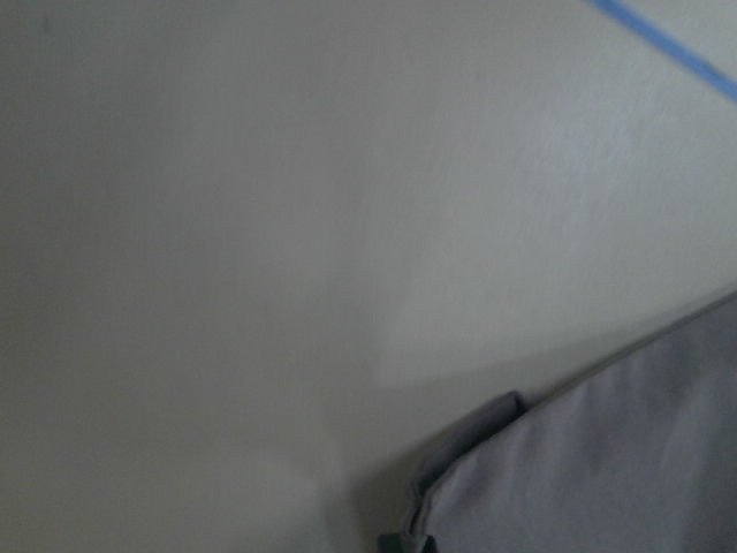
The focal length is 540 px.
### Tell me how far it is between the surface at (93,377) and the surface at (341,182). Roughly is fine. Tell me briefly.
The distance is about 120 mm.

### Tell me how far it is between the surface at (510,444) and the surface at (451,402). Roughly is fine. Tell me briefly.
The distance is about 30 mm.

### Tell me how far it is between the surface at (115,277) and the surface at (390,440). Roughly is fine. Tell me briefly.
The distance is about 122 mm.

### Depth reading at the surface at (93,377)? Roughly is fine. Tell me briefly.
Its depth is about 193 mm.

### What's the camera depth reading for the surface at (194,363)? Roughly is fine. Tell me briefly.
It's 201 mm away.

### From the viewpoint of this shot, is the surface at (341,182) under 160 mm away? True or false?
false

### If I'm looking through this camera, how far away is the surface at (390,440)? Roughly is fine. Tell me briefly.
The depth is 212 mm.

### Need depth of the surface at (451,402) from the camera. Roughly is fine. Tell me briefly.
Approximately 219 mm.

